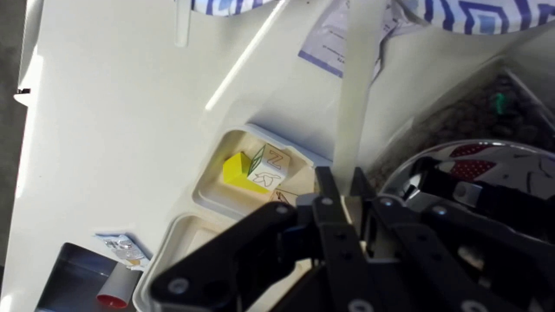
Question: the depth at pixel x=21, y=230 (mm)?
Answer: 545 mm.

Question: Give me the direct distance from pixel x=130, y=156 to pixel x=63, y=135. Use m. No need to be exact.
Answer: Somewhere around 0.08 m.

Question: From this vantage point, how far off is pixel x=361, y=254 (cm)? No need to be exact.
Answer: 9 cm, roughly.

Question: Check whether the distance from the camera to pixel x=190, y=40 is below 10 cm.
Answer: no

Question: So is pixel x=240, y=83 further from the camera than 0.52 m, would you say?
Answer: no

